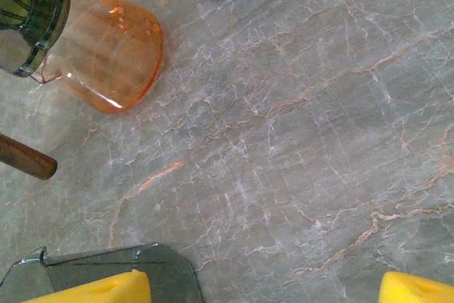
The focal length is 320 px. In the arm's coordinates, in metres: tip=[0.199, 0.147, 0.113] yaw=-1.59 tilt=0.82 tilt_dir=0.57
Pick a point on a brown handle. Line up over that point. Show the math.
Brown handle: pixel (19, 155)
Where the gripper would land: (356, 261)
Gap right in the picture ≈ -0.264 m
Gap up in the picture ≈ 0.080 m
Picture right, in the arm's axes = (cos(yaw), sin(yaw)) = (cos(-1.59), sin(-1.59)) = (-0.019, -1.000)
Picture up, in the arm's axes = (-sin(yaw), cos(yaw)) = (1.000, -0.019)
Move = gap right · picture right + gap up · picture up = -0.264 · (-0.019, -1.000) + 0.080 · (1.000, -0.019) = (0.085, 0.262) m
New position = tip + move = (0.199, 0.147) + (0.085, 0.262) = (0.284, 0.409) m
Length of the move = √(0.085² + 0.262²) = 0.275 m
Lined up already (within 0.02 m)? 0.275 ≥ 0.02, so no
